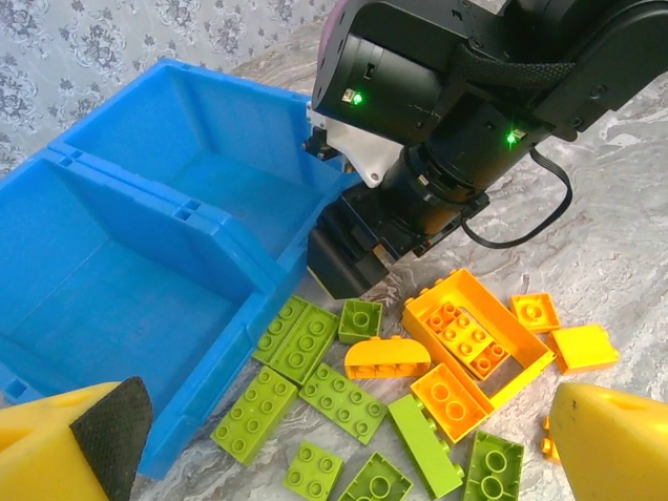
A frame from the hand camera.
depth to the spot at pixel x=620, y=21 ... 0.150 m
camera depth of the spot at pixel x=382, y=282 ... 0.380 m
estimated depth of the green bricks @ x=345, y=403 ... 0.311 m
